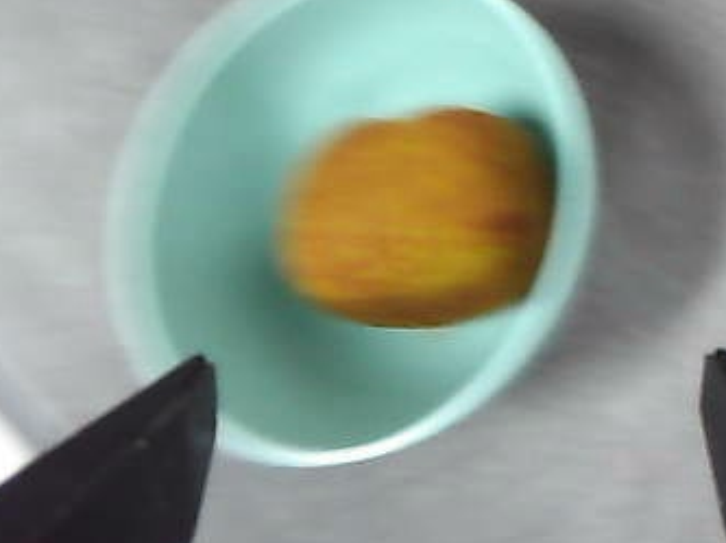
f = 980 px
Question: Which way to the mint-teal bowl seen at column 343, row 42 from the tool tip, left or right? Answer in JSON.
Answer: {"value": "left"}

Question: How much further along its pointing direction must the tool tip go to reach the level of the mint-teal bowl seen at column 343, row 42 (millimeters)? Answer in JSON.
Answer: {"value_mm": 156}

